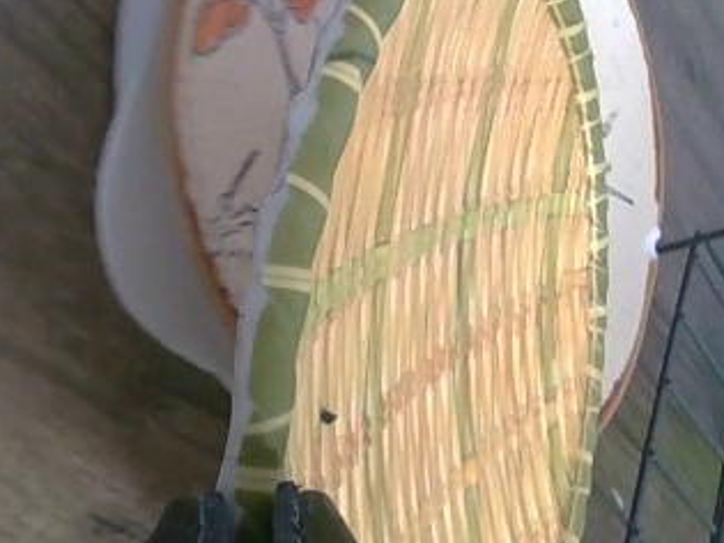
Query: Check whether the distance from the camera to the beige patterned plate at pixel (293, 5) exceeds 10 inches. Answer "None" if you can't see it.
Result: No
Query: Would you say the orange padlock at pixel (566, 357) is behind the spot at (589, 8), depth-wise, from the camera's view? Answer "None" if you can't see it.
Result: None
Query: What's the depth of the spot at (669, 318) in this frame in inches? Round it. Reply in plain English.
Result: Estimated at 16 inches.
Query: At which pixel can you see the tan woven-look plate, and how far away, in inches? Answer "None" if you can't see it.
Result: (465, 327), 8 inches
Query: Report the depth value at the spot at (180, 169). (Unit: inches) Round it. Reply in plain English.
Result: Roughly 7 inches from the viewpoint.
